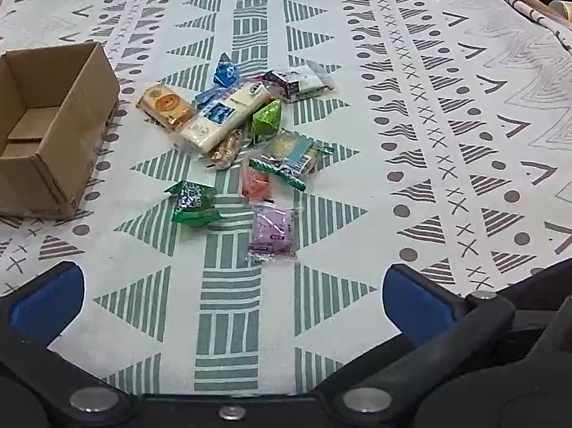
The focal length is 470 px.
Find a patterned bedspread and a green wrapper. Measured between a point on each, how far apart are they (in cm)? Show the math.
Patterned bedspread: at (473, 166), depth ≈ 45.4 cm
Green wrapper: at (196, 200), depth ≈ 43.6 cm
Gap in the image plane ≈ 29.5 cm
Depth gap = 45.4 − 43.6 = 1.8 cm
Distance = √(gap in the image plane² + depth gap²) = √(29.5² + 1.8²) = 29.6 cm
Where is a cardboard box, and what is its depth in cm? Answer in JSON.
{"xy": [2, 127], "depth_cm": 55.9}
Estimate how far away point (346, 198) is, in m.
0.451
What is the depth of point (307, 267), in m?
0.406
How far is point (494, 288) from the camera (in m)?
0.347
